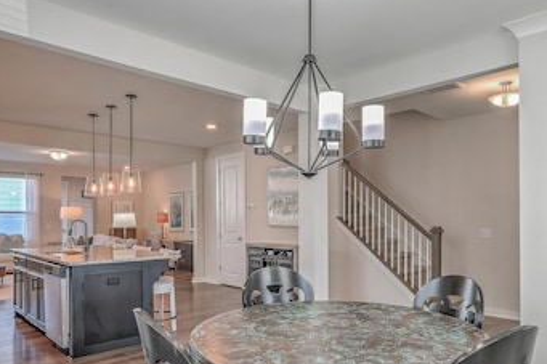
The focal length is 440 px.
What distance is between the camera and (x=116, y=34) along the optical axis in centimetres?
321

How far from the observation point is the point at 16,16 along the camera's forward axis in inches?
109

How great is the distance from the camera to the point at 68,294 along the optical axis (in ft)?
13.1

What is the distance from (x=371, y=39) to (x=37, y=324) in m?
4.53

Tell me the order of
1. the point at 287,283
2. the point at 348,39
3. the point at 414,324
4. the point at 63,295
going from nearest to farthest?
1. the point at 414,324
2. the point at 287,283
3. the point at 348,39
4. the point at 63,295

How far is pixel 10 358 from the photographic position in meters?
3.90

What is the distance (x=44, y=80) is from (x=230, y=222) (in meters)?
4.24

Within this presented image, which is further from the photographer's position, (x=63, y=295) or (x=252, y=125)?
(x=63, y=295)

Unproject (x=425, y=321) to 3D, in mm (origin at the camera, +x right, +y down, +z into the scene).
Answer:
(742, 680, 2034)

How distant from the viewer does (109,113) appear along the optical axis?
19.7ft

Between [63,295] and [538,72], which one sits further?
[63,295]

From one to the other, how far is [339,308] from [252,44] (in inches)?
85.5

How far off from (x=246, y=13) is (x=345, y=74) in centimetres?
151

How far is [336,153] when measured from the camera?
2.54 metres

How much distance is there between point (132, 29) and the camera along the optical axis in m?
3.26

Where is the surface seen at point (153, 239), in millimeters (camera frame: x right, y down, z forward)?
(-2831, 1409, 10414)

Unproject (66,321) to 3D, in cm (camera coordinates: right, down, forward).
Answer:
(-189, 129, 400)

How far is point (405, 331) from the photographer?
1.87 m

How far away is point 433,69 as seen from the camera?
3642mm

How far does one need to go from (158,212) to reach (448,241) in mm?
7754

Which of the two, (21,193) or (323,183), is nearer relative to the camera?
(323,183)

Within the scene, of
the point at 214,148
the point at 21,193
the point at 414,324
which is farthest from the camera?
the point at 21,193

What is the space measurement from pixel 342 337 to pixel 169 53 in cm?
259
